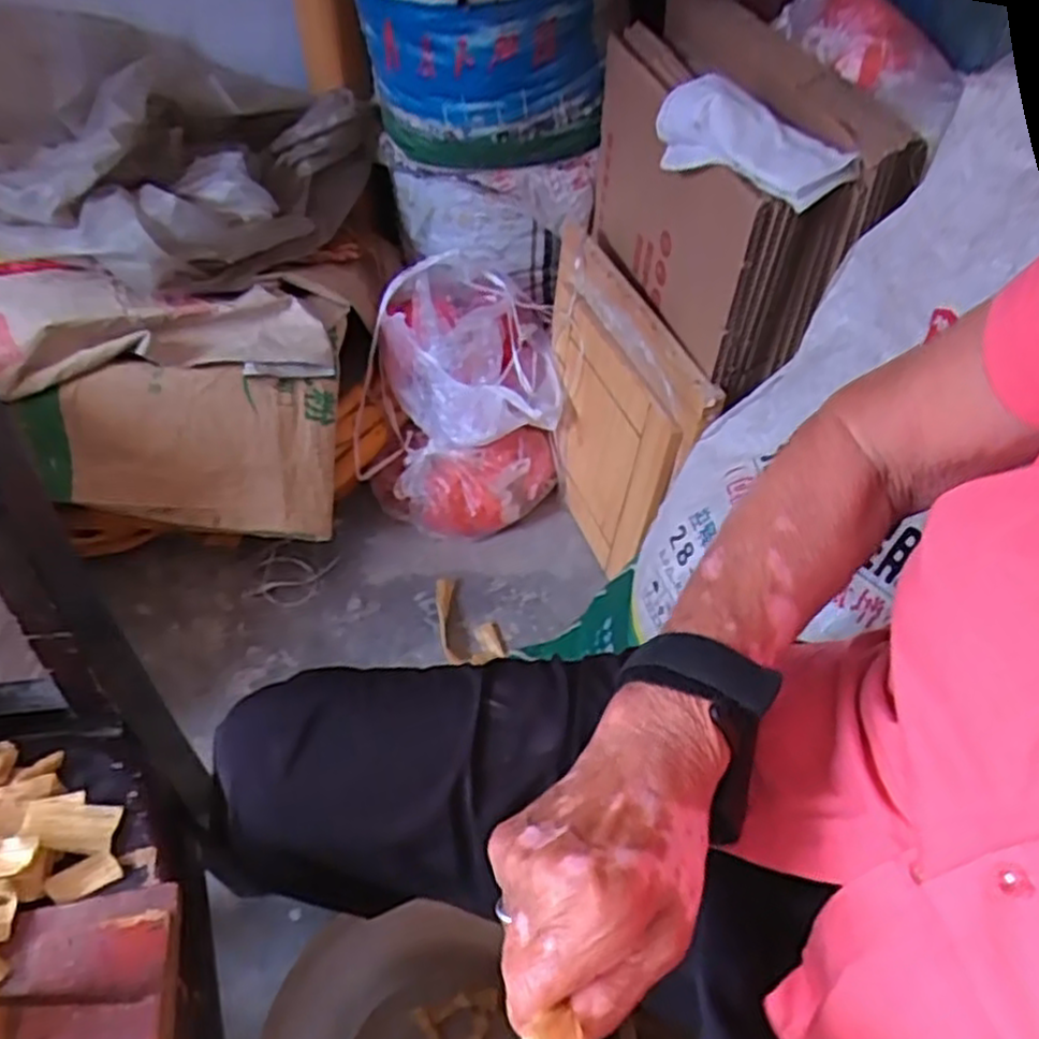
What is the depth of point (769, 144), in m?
0.737
